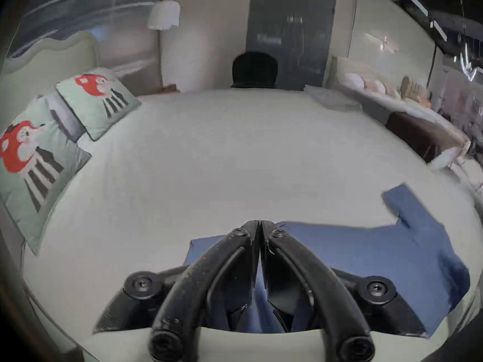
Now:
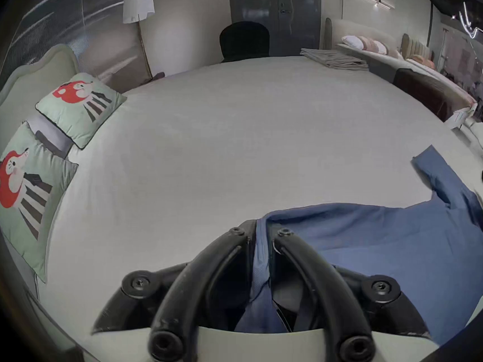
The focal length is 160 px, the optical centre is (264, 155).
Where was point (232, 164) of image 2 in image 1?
[236, 180]
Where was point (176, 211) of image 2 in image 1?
[188, 209]
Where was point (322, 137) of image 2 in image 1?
[308, 168]
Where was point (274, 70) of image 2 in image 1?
[277, 105]
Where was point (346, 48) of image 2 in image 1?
[346, 87]
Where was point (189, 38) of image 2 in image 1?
[203, 57]
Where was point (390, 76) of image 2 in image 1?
[384, 118]
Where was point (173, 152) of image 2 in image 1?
[188, 163]
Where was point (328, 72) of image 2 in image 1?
[324, 112]
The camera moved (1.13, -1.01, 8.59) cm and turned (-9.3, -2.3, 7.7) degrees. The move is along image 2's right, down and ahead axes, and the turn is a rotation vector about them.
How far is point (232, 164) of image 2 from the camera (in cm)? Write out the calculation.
Same point in image 1: (236, 180)
Lens distortion: small
Corrected for the turn = (236, 180) rotated by (9.3, 2.3, -7.7) degrees = (245, 157)
Parallax in x = 245 − 232 = 13 px
Pixels from centre = 245 − 264 = -19 px
Depth = (focal length × move right − pixels from centre × move ahead) ÷ parallax = (160 × 1.13 − (-19) × 8.59) ÷ 13 = (180.8 − (-163.21)) ÷ 13 = 344.01 ÷ 13 = 26.5 cm
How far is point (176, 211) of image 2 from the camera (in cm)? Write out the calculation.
Same point in image 1: (188, 209)
Lens distortion: too large to triangulate
Depth by eye ≈ 20.8 cm
